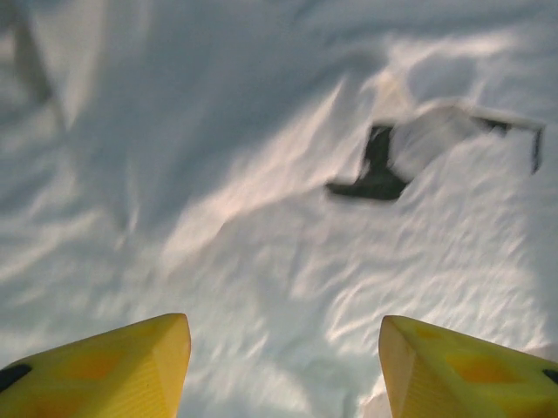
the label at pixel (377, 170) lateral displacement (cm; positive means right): 6.9
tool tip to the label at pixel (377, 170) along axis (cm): 17.4
